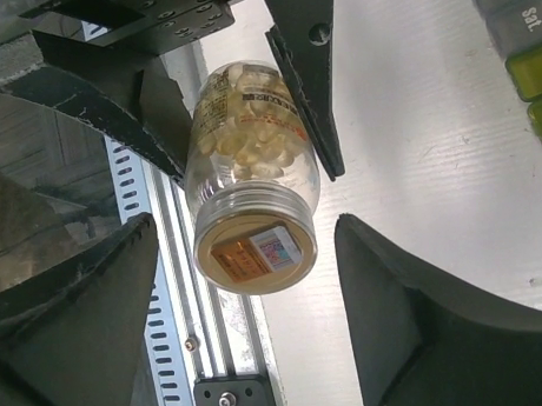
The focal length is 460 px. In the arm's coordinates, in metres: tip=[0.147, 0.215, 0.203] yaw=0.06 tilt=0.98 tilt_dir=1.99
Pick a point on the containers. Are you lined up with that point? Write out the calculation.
Containers: at (515, 0)
Going straight down, the gripper lands at: (377, 196)
Error right in the picture ≈ 0.084 m
Error up in the picture ≈ 0.114 m
Picture right, in the arm's axes = (cos(yaw), sin(yaw)) = (cos(0.06), sin(0.06)) = (0.998, 0.060)
Picture up, in the arm's axes = (-sin(yaw), cos(yaw)) = (-0.060, 0.998)
Move = error right * picture right + error up * picture up = 0.084 * (0.998, 0.060) + 0.114 * (-0.060, 0.998) = (0.077, 0.119) m
Goal = tip + move = (0.147, 0.215) + (0.077, 0.119) = (0.224, 0.334) m
Length of the move = sqrt(0.077^2 + 0.119^2) = 0.142 m
Lined up (within 0.02 m)? 0.142 >= 0.02, so no
